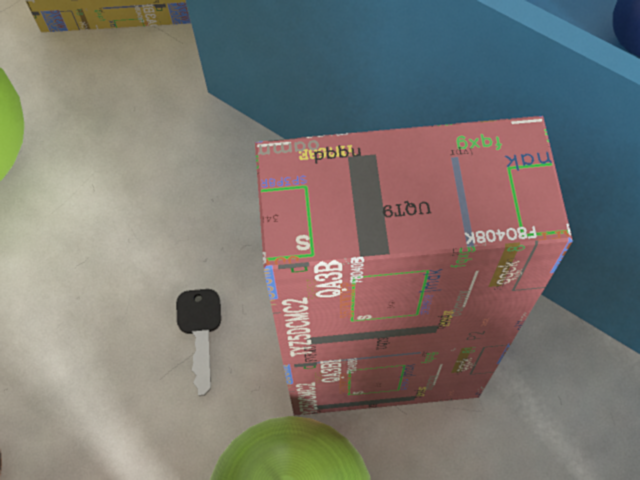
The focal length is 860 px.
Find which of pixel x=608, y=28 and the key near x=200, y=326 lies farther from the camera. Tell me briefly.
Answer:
Pixel x=608, y=28 is the more distant one.
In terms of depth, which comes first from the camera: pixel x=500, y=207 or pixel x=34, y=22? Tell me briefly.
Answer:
I'd say pixel x=500, y=207.
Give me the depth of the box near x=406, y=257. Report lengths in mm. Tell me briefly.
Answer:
238 mm, roughly.
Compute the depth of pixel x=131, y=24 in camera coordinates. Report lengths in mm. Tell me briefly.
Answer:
I'd say 487 mm.
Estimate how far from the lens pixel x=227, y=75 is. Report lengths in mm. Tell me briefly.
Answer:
Around 438 mm.
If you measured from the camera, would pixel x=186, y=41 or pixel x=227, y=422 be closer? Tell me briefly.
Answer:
Pixel x=227, y=422 is nearer.
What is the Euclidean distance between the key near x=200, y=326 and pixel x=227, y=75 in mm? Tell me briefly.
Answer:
roughly 128 mm
